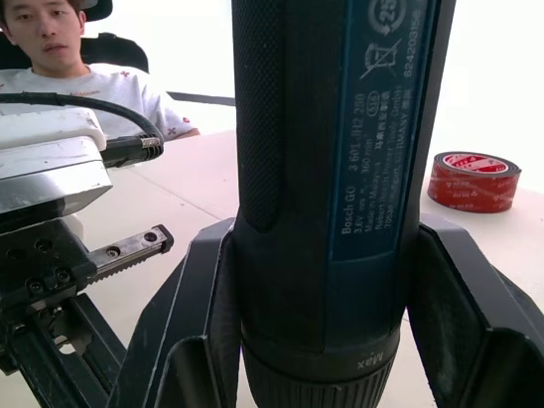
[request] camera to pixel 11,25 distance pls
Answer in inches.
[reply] Around 33.4 inches
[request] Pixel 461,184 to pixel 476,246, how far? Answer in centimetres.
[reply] Around 49.6 centimetres
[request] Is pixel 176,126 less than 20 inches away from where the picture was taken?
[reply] No
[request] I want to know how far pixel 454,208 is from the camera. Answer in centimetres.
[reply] Around 52.5 centimetres
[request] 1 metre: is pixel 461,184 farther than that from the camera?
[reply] No
